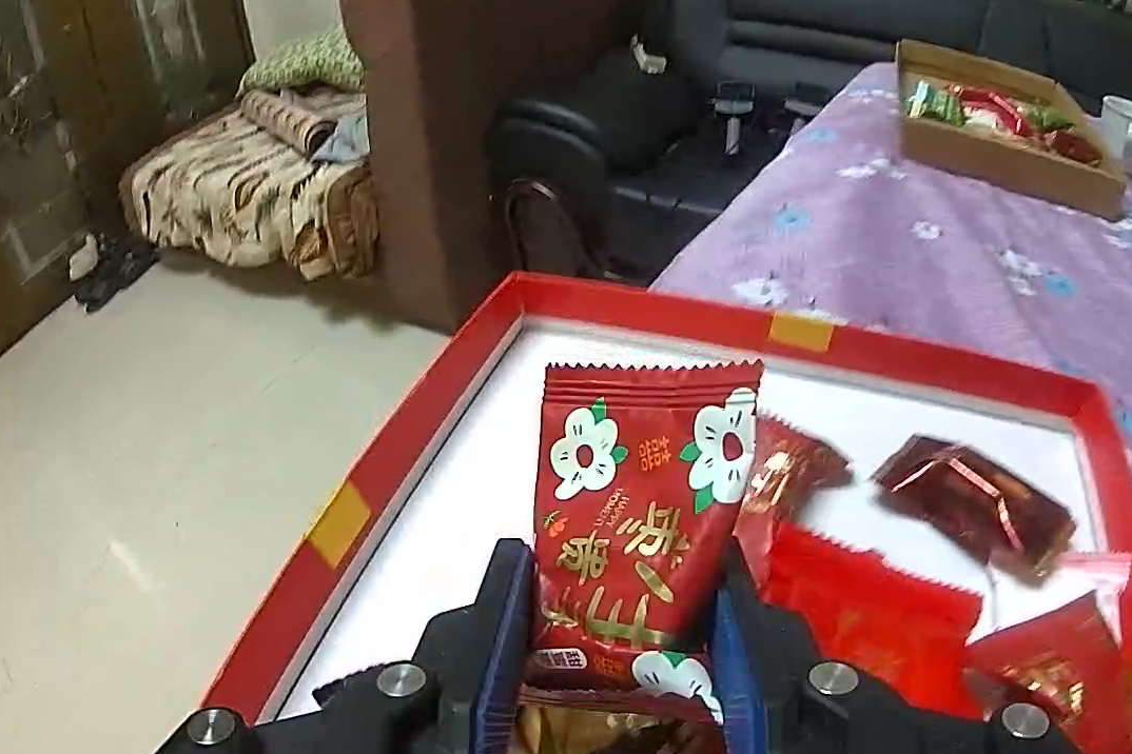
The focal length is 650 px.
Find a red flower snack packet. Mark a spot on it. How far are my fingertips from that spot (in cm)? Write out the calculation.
Where the fingertips would meet: at (614, 558), depth ≈ 13.1 cm
Red flower snack packet: at (636, 509), depth ≈ 10.3 cm
Forward = object depth - fingertip depth = 10.3 - 13.1 = -2.8 cm
Right of the fingertips ≈ 0.4 cm
Down from the fingertips ≈ -1.6 cm
Distance = √(forward² + right² + down²) = √((-2.8)² + 0.4² + (-1.6)²) = 3.2 cm
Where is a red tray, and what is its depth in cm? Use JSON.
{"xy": [1109, 456], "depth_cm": 19.9}
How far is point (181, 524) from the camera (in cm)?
115.9
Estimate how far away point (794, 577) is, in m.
0.149
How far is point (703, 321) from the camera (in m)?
0.266
